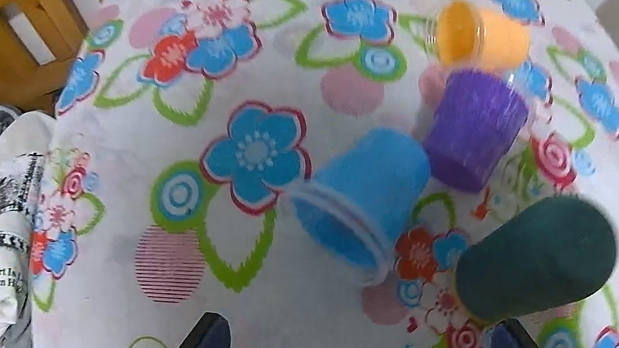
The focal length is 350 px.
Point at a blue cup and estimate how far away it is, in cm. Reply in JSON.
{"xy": [360, 204], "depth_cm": 18.2}
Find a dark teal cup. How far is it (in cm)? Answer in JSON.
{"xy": [536, 260], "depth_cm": 14.8}
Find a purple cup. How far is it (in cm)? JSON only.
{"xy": [473, 132], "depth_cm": 22.2}
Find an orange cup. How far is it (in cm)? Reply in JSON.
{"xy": [481, 37], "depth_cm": 24.7}
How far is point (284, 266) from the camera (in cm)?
23.5
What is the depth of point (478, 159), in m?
0.22
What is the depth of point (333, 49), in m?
0.30
